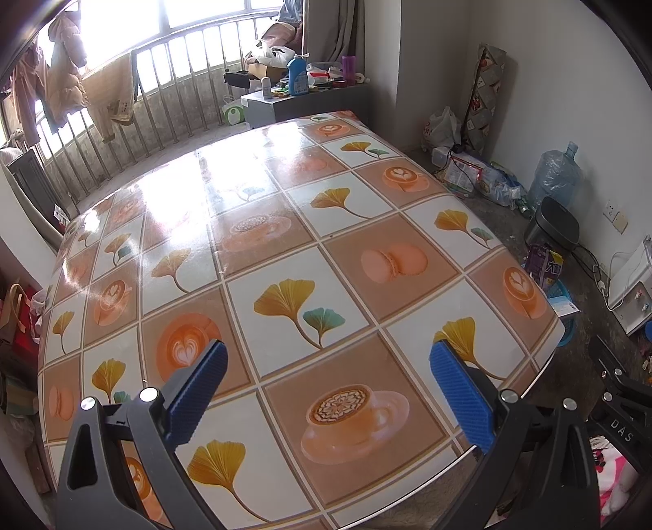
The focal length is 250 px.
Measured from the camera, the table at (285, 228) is 25 centimetres away.
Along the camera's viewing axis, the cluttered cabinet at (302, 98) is 87 centimetres out.
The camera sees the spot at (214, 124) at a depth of 187 centimetres.
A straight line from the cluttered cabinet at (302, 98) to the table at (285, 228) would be 94 centimetres long.
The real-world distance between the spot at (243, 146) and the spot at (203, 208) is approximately 18 centimetres.
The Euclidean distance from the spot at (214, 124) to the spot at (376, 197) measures 234 centimetres.
